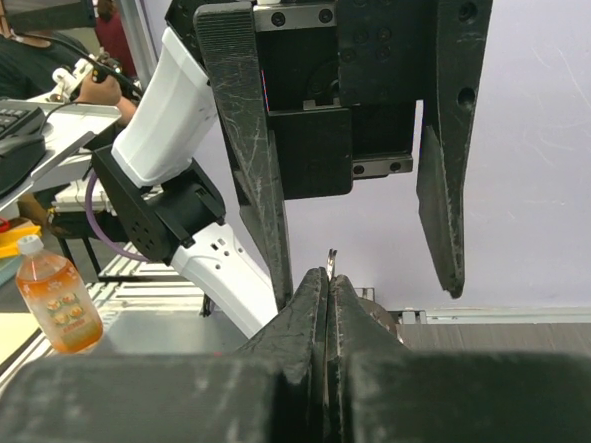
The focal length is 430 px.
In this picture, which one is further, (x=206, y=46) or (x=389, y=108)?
(x=389, y=108)

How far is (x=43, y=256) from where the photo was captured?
2.283 ft

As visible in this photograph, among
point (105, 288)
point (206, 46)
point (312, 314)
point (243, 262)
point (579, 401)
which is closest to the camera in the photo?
point (579, 401)

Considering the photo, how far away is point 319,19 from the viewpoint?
0.181m

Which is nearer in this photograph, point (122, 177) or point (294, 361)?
point (294, 361)

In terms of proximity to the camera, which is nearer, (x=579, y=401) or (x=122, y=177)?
(x=579, y=401)

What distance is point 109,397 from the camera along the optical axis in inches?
1.34

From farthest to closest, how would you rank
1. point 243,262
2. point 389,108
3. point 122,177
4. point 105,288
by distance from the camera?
point 105,288 → point 243,262 → point 122,177 → point 389,108

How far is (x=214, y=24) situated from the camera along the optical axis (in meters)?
0.164

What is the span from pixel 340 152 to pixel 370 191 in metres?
0.486

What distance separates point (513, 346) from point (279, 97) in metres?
0.590

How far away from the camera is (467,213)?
0.674m

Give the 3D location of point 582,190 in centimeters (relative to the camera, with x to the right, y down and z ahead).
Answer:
(43.9, -4.8, 62.0)

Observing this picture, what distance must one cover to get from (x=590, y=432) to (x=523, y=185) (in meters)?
0.693

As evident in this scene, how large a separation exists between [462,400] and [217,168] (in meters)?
0.689

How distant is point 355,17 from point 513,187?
560 mm

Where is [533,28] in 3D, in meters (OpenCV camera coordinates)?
(0.307, -0.249, 0.531)

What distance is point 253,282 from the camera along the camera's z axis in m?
0.461

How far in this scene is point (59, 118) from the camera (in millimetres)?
550

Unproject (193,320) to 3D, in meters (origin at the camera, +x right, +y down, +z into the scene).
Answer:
(-0.178, 0.176, 0.781)

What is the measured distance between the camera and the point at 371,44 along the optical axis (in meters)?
0.180

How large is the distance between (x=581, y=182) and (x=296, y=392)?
71.8 centimetres

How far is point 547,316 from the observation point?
26.00 inches
